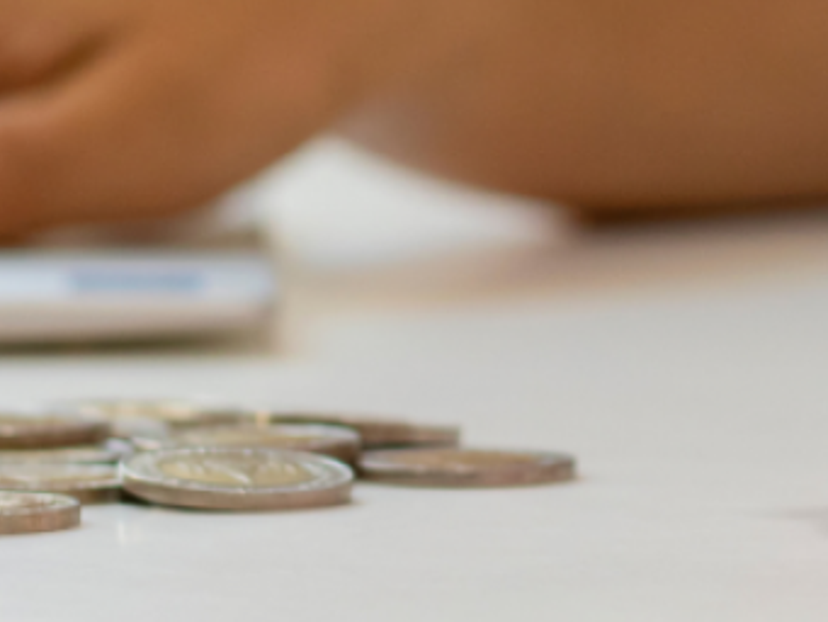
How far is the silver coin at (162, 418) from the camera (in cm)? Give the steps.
Edge pixels: (71, 413), (255, 414)
True size ≈ 2.3 cm
Apparent size = √((255 - 71)² + (414 - 413)²) = 184 px
Focal length ≈ 5270 px
Depth = focal length × true size / apparent size = 5270 × 2.3 / 184 = 65.9 cm
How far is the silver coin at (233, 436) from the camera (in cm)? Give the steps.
Edge pixels: (135, 440), (360, 454)
True size ≈ 2.6 cm
Apparent size = √((360 - 135)² + (454 - 440)²) = 225 px
Depth = focal length × true size / apparent size = 5270 × 2.6 / 225 = 60.9 cm
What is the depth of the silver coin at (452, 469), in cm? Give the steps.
Edge pixels: (357, 466), (575, 466)
True size ≈ 2.5 cm
Apparent size = 575 - 357 = 218 px
Depth = focal length × true size / apparent size = 5270 × 2.5 / 218 = 60.4 cm
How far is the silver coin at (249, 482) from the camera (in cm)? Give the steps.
Edge pixels: (119, 476), (352, 476)
True size ≈ 2.6 cm
Apparent size = 352 - 119 = 233 px
Depth = focal length × true size / apparent size = 5270 × 2.6 / 233 = 58.8 cm
